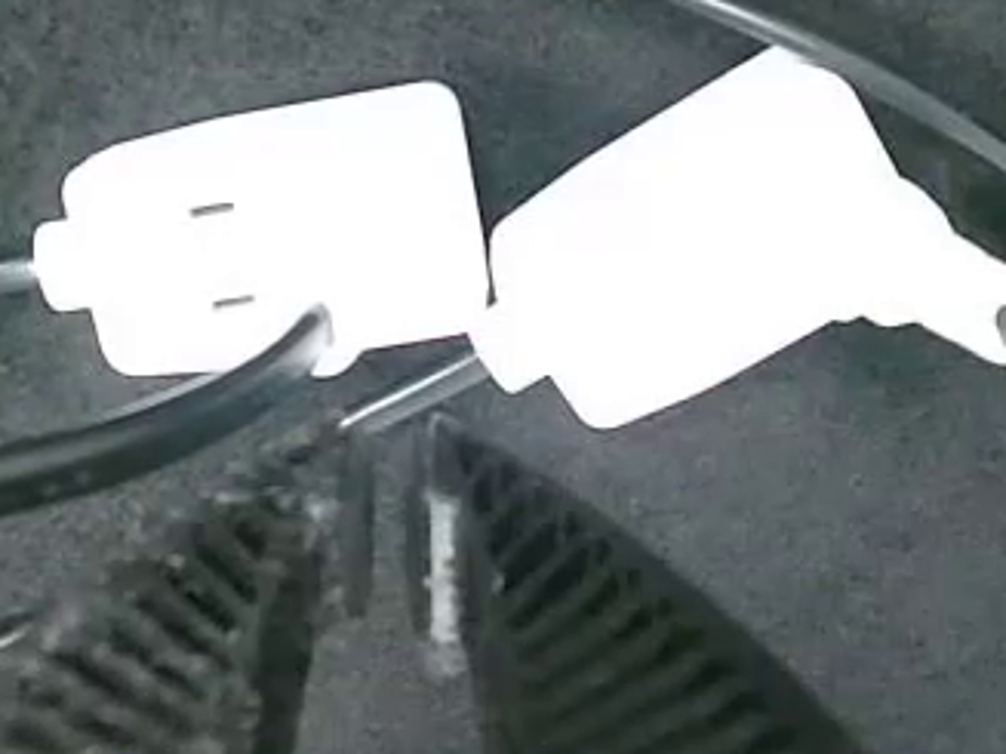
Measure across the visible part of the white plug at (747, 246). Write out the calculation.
Actual span ≈ 3.6 cm
Edges: (720, 77), (765, 357)
Apparent span = √((765 − 720)² + (357 − 77)²) = 284 px
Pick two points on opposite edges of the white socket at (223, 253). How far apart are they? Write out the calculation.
Actual span ≈ 5.6 cm
Edges: (41, 286), (478, 209)
Apparent span = √((478 − 41)² + (286 − 209)²) = 444 px
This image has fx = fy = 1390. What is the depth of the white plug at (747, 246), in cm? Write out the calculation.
Distance = focal length × actual span / apparent span = 1390 × 3.6 / 284 = 17.6 cm
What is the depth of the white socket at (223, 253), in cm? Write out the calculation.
Distance = focal length × actual span / apparent span = 1390 × 5.6 / 444 = 17.5 cm
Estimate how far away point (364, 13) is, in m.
0.177
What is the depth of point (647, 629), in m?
0.106
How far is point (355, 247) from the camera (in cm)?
17.0
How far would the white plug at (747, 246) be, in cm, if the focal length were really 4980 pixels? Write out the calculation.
Distance = focal length × actual span / apparent span = 4980 × 3.6 / 284 = 63.1 cm
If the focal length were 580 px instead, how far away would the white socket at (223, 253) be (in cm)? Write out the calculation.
Distance = focal length × actual span / apparent span = 580 × 5.6 / 444 = 7.3 cm
